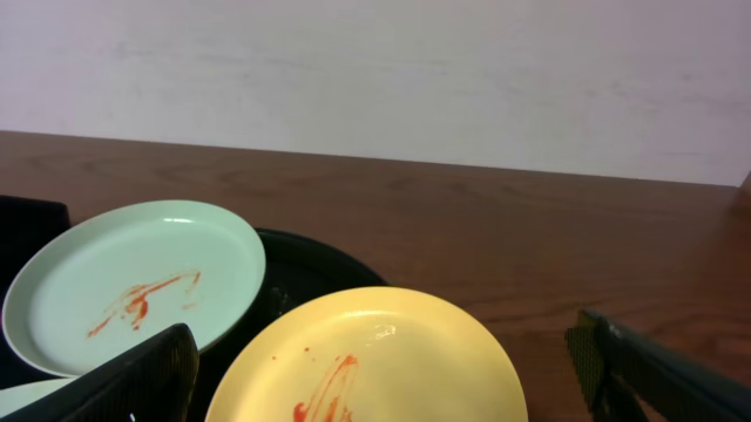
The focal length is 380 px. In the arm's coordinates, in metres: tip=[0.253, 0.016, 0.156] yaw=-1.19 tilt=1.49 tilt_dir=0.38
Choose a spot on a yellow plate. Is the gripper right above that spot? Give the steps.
Yellow plate: at (376, 363)
Where the gripper would land: below the image
Gap right in the image ≈ 0.010 m
Gap up in the image ≈ 0.112 m
Image right, in the arm's axes = (cos(yaw), sin(yaw)) = (cos(-1.19), sin(-1.19)) = (0.372, -0.928)
Image up, in the arm's axes = (-sin(yaw), cos(yaw)) = (0.928, 0.372)
Move = gap right × image right + gap up × image up = 0.010 × (0.372, -0.928) + 0.112 × (0.928, 0.372) = (0.108, 0.032) m
Target = tip + move = (0.253, 0.016) + (0.108, 0.032) = (0.361, 0.048) m
Distance to move = √(0.108² + 0.032²) = 0.113 m
Lined up (within 0.02 m)? 0.113 ≥ 0.02, so no
